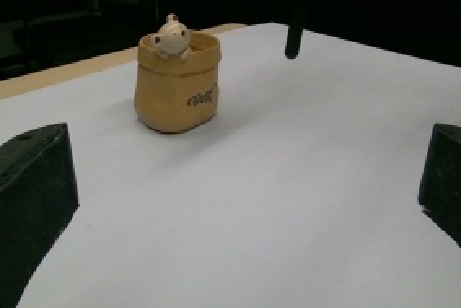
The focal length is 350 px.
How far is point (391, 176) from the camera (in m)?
0.294
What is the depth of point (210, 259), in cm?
21.2
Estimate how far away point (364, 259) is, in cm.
21.8
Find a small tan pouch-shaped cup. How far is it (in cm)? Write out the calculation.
Location: (176, 90)
Opposite edges: (137, 79), (216, 84)
Apparent span = sqrt((216 - 137)^2 + (84 - 79)^2) = 79 px
Physical span: about 7.4 cm
Distance = focal length * physical span / apparent span = 350 * 7.4 / 79 = 32.8 cm
